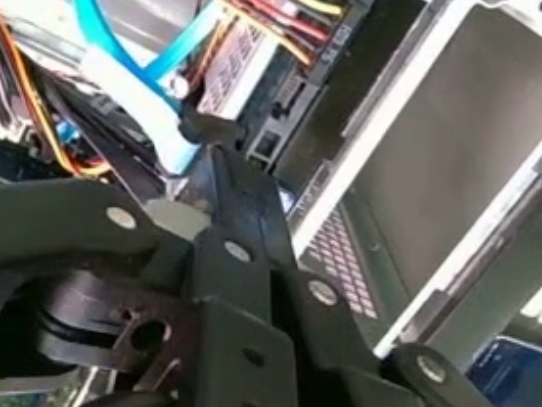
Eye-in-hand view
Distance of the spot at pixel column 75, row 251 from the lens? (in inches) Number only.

4.0

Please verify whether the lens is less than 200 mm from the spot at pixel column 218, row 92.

Nope.

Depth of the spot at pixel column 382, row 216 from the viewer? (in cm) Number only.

34.5

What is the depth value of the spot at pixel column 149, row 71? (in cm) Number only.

31.5

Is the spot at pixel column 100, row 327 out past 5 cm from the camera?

Yep.

